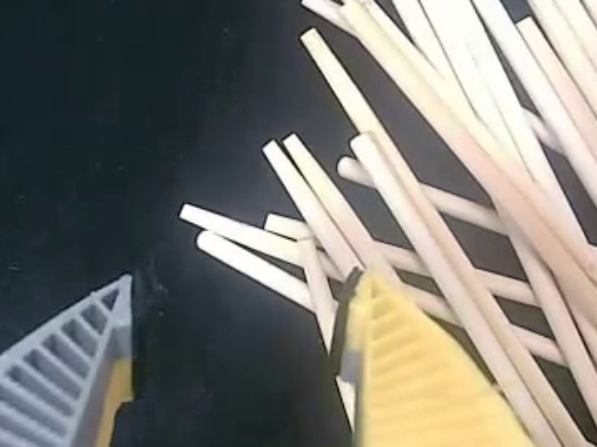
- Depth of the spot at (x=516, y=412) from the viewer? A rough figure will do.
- It's 0.21 metres away.
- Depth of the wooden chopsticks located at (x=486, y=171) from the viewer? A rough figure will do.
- It's 0.19 metres away.
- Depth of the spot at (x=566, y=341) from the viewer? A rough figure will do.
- It's 0.20 metres away.
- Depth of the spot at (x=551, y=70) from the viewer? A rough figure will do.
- It's 0.20 metres away.
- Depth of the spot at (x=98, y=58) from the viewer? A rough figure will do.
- It's 0.19 metres away.
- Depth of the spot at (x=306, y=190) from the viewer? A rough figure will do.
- It's 0.20 metres away.
